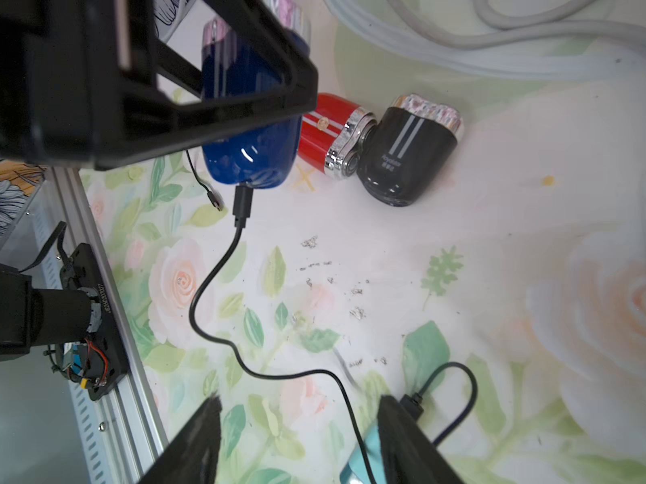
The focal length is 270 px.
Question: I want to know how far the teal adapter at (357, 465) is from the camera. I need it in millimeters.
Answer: 198 mm.

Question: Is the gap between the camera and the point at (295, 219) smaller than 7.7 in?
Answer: Nope.

